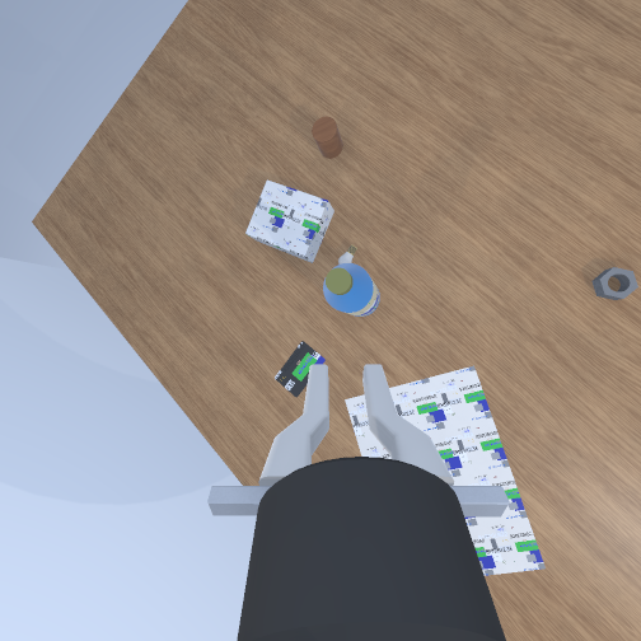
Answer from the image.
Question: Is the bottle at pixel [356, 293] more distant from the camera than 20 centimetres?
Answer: Yes

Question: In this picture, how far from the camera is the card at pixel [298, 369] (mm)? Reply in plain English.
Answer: The depth of the card at pixel [298, 369] is 573 millimetres.

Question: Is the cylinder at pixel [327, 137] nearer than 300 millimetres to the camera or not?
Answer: No

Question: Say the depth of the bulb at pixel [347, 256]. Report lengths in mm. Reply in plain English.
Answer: The camera is separated from the bulb at pixel [347, 256] by 539 millimetres.

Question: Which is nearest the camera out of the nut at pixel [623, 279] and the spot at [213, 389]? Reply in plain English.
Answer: The nut at pixel [623, 279] and the spot at [213, 389] differ in depth, and the closer of them is the nut at pixel [623, 279].

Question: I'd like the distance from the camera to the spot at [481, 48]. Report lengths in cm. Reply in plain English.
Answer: The spot at [481, 48] is at a depth of 51.6 centimetres.

